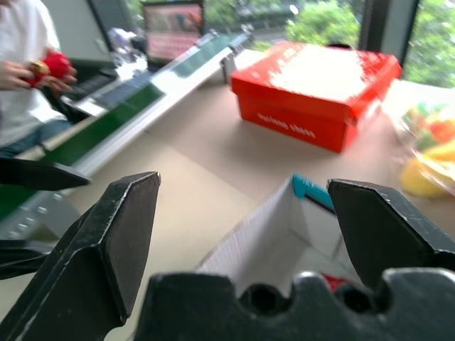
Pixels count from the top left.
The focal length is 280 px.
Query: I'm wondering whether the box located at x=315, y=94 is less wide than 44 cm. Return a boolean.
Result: True
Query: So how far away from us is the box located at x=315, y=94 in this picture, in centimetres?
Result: The box located at x=315, y=94 appears at a camera distance of 37.6 cm.
